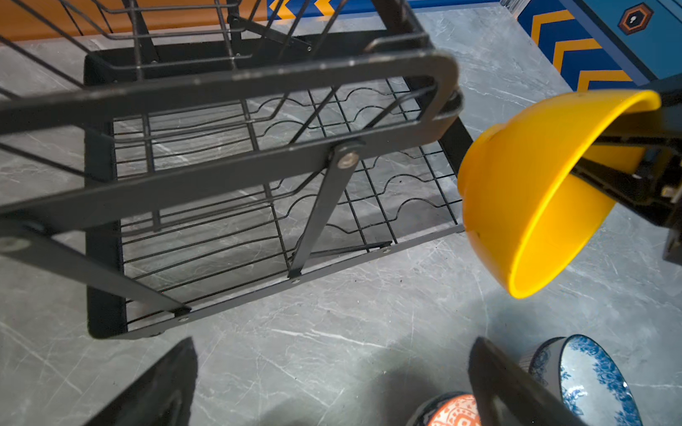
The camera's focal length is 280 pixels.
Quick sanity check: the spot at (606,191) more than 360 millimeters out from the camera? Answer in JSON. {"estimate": false}
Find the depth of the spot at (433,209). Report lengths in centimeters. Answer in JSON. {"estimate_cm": 38.3}
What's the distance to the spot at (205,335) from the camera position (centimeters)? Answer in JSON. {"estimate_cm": 28.2}
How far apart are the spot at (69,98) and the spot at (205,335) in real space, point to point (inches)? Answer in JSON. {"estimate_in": 11.1}
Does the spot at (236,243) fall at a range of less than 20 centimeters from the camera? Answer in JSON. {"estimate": false}
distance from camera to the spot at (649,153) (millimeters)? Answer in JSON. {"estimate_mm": 162}
